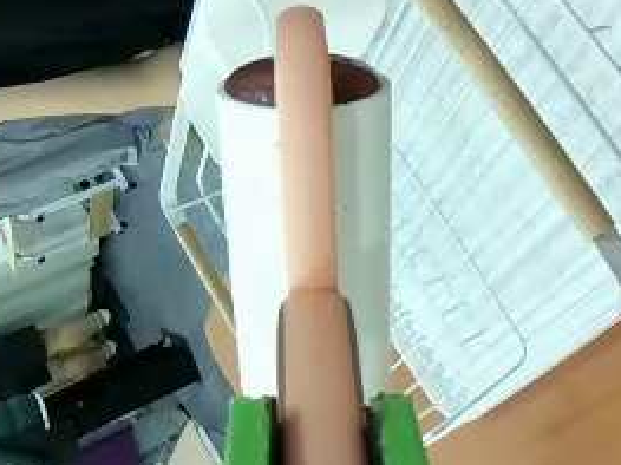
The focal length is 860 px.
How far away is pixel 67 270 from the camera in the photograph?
422.8cm

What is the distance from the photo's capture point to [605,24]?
40.5 cm

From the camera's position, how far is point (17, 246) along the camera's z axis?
381.3 centimetres

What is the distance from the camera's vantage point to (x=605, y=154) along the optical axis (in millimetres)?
484

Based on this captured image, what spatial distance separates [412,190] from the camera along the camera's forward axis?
0.671 meters

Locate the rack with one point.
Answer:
(537, 97)

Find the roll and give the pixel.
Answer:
(289, 168)

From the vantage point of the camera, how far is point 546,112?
515 millimetres

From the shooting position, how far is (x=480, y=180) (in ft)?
1.958

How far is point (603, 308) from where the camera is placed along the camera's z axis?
53.4cm
